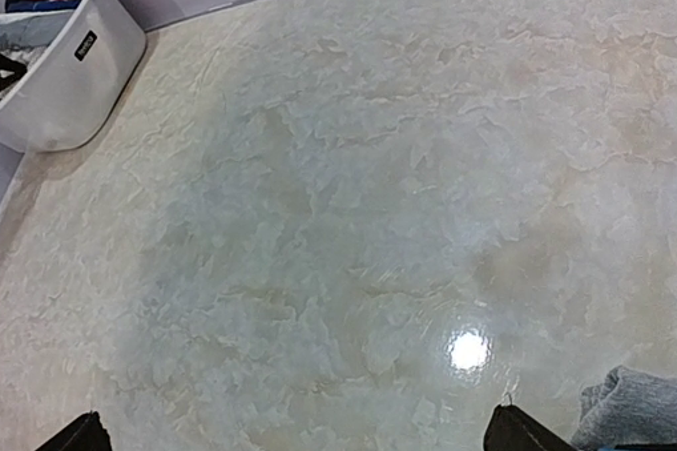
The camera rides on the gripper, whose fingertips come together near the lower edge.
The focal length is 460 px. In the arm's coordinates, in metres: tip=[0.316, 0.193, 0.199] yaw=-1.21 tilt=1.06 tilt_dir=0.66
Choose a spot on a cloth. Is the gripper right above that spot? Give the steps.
Cloth: at (635, 407)
Going straight down, the gripper lands at: (447, 442)
Error right in the picture ≈ 0.107 m
Error up in the picture ≈ -0.003 m
Picture right, in the arm's axes = (cos(yaw), sin(yaw)) = (cos(-1.21), sin(-1.21)) = (0.353, -0.936)
Picture up, in the arm's axes = (-sin(yaw), cos(yaw)) = (0.936, 0.353)
Move = error right * picture right + error up * picture up = 0.107 * (0.353, -0.936) + (-0.003) * (0.936, 0.353) = (0.035, -0.101) m
Target = tip + move = (0.316, 0.193) + (0.035, -0.101) = (0.351, 0.092) m
Distance to move = sqrt(0.035^2 + (-0.101)^2) = 0.107 m
Lined up (within 0.02 m)? 0.107 >= 0.02, so no
